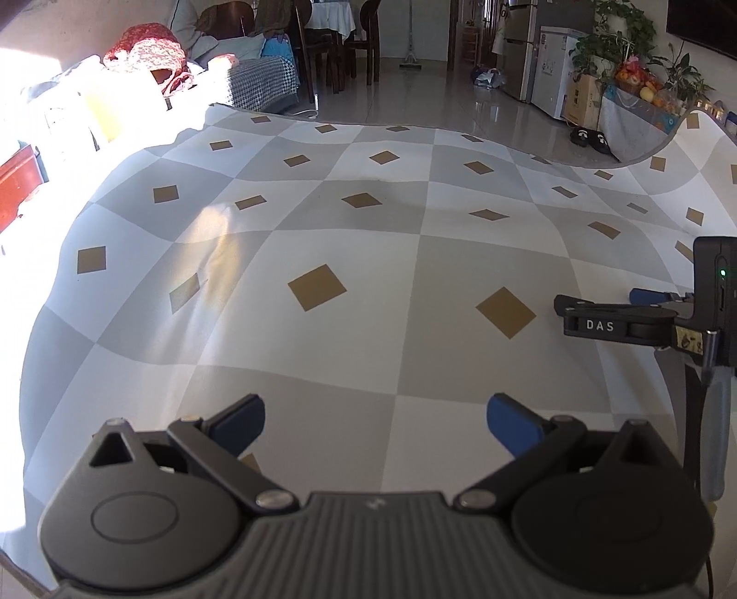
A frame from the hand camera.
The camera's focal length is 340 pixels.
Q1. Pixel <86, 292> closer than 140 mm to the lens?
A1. No

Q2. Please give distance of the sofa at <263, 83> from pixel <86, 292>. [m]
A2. 1.529

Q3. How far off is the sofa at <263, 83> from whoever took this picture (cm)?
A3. 133.2

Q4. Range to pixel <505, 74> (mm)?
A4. 2544

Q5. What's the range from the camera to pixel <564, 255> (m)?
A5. 0.340

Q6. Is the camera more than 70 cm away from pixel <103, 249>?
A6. No

